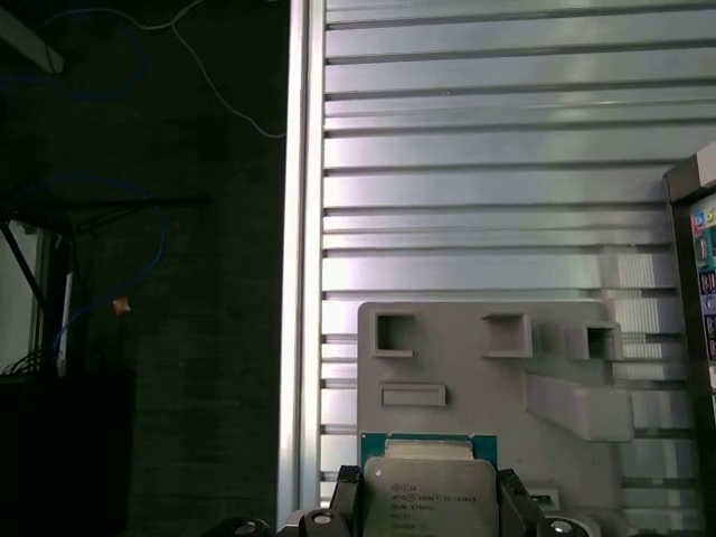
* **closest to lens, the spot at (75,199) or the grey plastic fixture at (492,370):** the grey plastic fixture at (492,370)
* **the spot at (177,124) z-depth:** 136.9 centimetres
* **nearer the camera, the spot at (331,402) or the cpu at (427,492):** the cpu at (427,492)
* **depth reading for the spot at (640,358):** 37.9 centimetres
